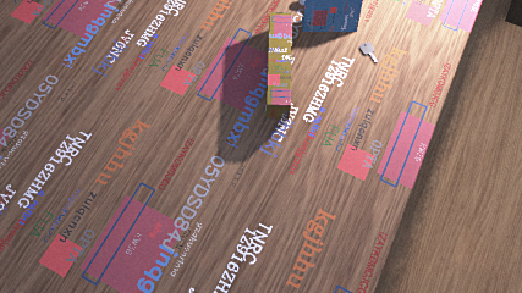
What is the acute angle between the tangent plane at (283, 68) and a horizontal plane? 0 deg
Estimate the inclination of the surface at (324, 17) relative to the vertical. 18 deg
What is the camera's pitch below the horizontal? 68 deg
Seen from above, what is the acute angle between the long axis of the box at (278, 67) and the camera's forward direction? 0 deg
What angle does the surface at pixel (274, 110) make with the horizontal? 89 deg
